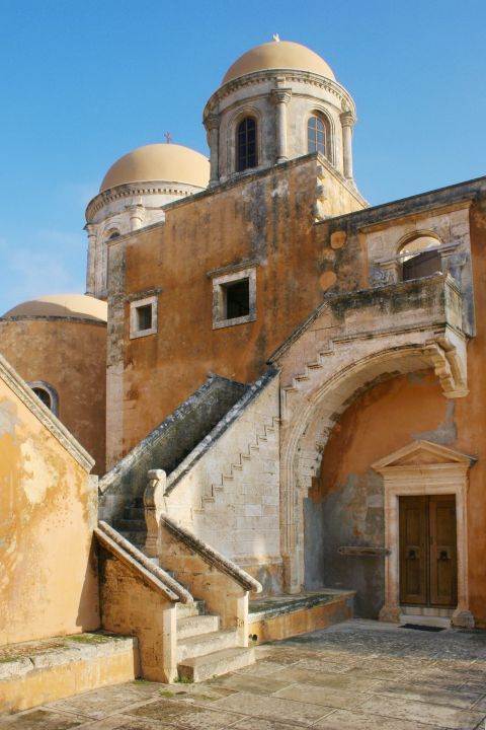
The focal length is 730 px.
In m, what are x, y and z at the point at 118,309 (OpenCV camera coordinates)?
(-3.05, -1.36, 17.81)

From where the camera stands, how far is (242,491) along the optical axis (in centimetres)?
1182

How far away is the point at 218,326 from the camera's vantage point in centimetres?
1568

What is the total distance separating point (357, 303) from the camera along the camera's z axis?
40.2 feet

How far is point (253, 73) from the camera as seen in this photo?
19.0m

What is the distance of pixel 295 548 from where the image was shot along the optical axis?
12.6m

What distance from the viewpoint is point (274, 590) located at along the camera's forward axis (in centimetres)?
1209

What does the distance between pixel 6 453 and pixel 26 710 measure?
2.39 meters

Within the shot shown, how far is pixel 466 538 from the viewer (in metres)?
11.8

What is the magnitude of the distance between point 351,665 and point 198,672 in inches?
80.5

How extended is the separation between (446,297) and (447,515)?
3767mm

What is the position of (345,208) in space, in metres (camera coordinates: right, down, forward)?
(2.26, -3.44, 15.97)

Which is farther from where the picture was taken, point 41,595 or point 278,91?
point 278,91

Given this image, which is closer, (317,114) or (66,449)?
(66,449)

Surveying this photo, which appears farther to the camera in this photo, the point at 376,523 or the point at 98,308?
the point at 98,308

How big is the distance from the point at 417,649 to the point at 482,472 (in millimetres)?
3282

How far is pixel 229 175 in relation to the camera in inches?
730

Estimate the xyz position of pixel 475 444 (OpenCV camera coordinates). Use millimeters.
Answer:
(3840, 1313, 11984)

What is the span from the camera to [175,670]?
306 inches

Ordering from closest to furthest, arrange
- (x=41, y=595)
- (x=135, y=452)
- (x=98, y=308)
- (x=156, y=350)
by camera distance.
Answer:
1. (x=41, y=595)
2. (x=135, y=452)
3. (x=156, y=350)
4. (x=98, y=308)

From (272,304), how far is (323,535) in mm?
4707

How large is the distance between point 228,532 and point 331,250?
235 inches

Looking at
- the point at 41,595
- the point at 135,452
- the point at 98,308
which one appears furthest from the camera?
the point at 98,308
